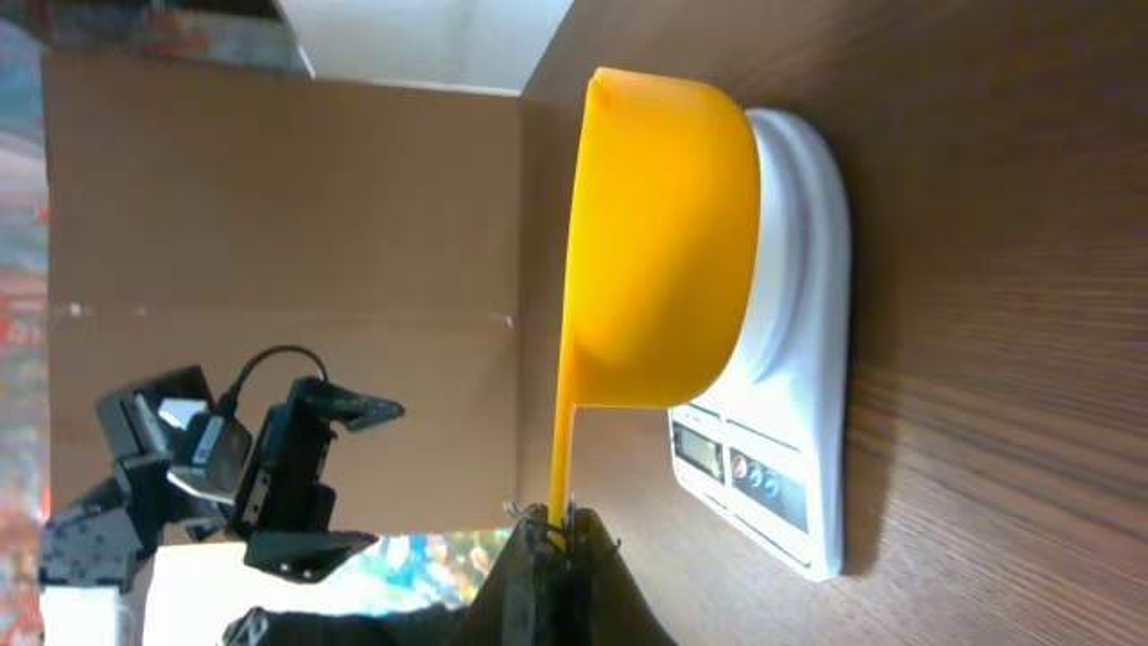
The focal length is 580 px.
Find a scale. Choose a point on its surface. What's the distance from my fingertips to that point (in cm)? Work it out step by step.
Where the fingertips would meet: pixel (567, 536), depth ≈ 9.5 cm
Scale: pixel (756, 433), depth ≈ 29.2 cm
Ahead = object depth - fingertip depth = 29.2 - 9.5 = 19.7 cm
Right of the fingertips ≈ 9.4 cm
Down from the fingertips ≈ 2.1 cm
Total distance = sqrt(ahead^2 + right^2 + down^2) = sqrt(19.7^2 + 9.4^2 + 2.1^2) = 21.9 cm
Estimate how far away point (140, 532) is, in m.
0.430
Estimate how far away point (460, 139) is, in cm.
107.5
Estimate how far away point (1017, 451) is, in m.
0.186
